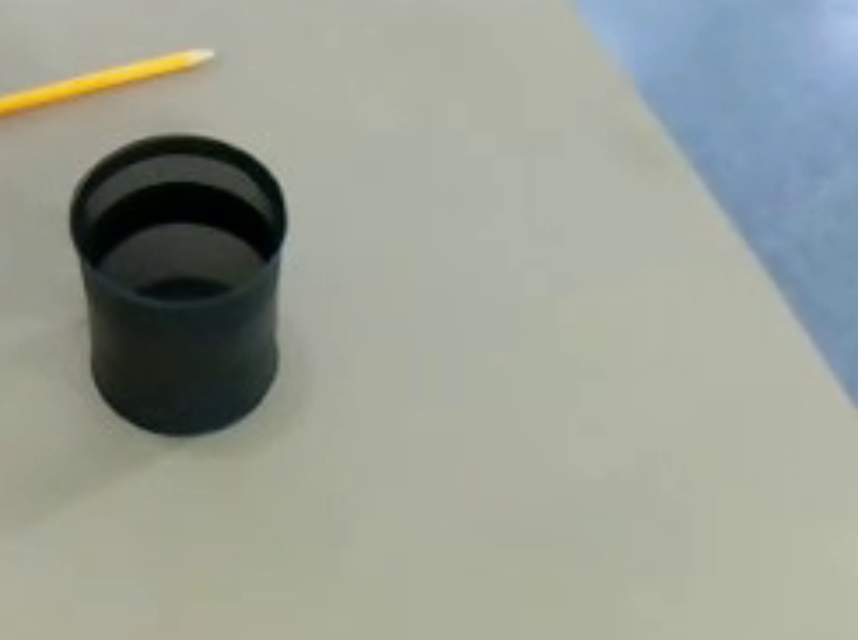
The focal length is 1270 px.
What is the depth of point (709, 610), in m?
0.520
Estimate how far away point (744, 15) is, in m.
2.120
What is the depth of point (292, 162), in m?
0.615
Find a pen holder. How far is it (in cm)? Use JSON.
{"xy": [180, 218], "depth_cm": 52.0}
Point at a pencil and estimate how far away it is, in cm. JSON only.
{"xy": [194, 57], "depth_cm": 63.7}
